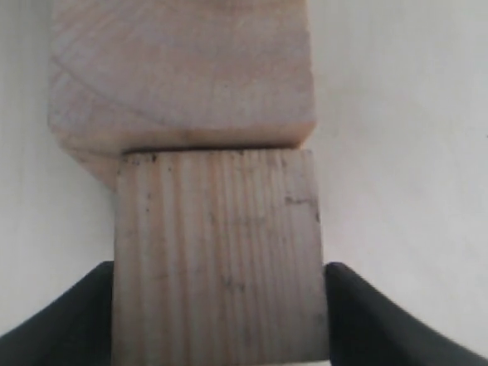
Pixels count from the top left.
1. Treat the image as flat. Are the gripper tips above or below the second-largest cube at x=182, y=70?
below
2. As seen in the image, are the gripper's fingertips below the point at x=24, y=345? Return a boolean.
false
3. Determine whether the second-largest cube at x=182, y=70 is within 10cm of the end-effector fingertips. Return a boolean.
true
